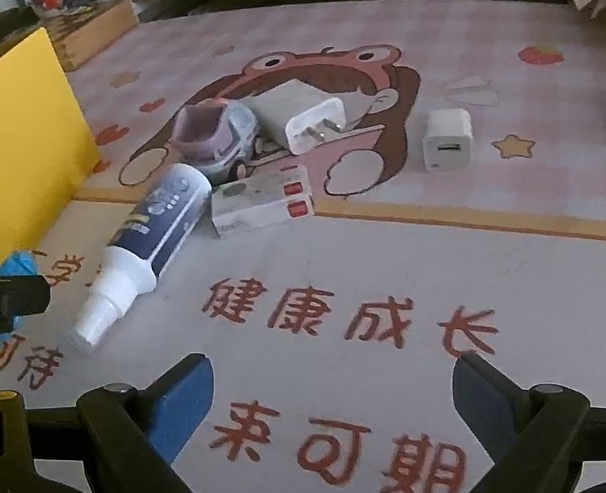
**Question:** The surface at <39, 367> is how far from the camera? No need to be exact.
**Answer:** 0.25 meters

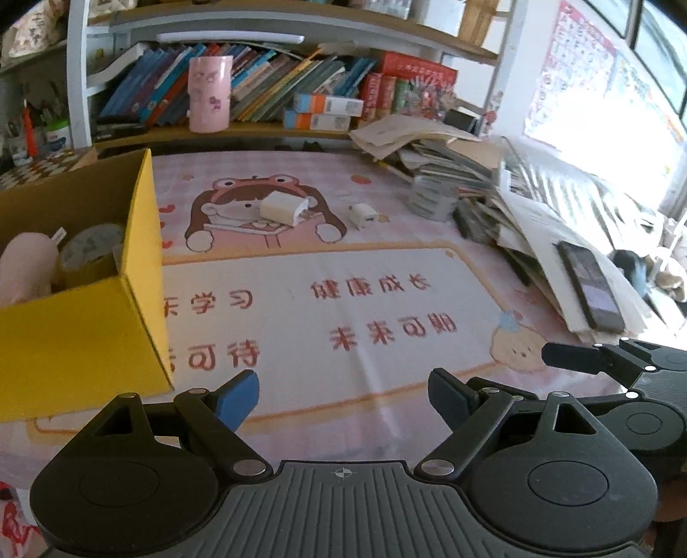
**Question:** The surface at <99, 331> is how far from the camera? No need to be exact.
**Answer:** 0.14 meters

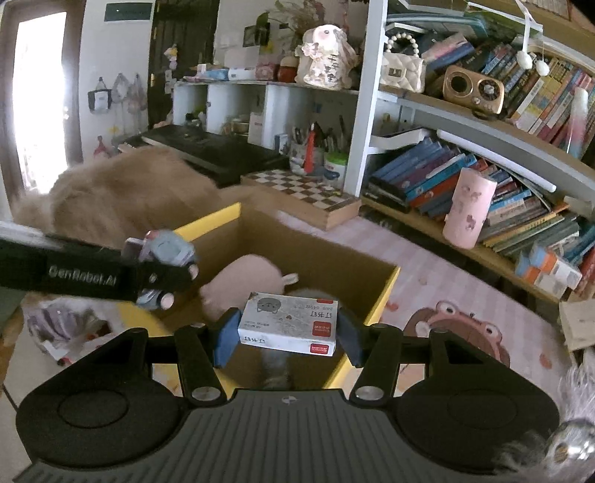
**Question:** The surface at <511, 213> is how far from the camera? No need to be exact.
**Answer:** 0.49 meters

